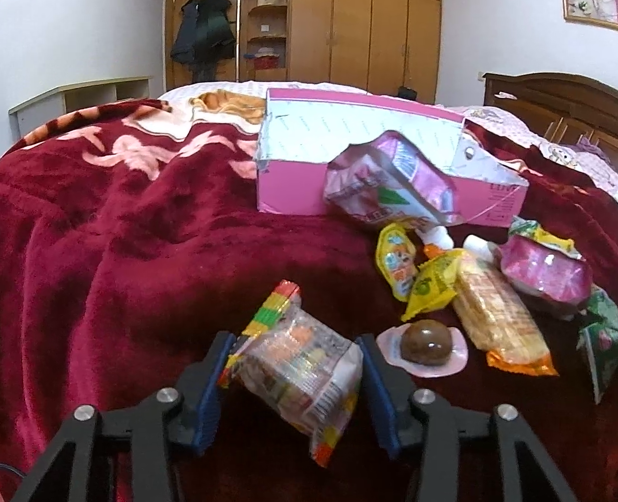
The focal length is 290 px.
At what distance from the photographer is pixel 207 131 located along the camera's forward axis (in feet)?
1.209

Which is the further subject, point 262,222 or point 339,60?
point 339,60

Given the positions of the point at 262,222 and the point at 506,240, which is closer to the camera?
the point at 262,222

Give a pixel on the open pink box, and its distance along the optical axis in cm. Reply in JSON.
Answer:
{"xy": [286, 191], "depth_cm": 22.5}

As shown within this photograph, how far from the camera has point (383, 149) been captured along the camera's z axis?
139 millimetres

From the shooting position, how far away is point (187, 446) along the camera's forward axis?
59 millimetres

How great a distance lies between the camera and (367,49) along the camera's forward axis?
94.65 inches

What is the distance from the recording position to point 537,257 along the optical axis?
130 mm

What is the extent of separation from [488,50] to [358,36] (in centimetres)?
127.7

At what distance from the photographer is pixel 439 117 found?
1.125 ft

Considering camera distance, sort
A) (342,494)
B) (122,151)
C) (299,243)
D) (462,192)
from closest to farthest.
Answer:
(342,494)
(299,243)
(462,192)
(122,151)

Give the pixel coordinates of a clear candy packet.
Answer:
(300,372)

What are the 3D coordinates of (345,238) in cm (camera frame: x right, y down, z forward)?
(2.4, -0.8, 19.0)

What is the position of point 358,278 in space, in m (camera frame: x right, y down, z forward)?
(0.027, 0.015, 0.159)

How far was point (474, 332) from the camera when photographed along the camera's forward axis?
0.127 metres

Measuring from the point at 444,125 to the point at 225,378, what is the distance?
404 mm

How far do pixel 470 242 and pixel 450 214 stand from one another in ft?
0.194

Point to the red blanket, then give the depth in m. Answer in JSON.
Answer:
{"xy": [90, 224], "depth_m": 0.207}

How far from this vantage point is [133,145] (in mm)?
361

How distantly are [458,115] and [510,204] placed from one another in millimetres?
165
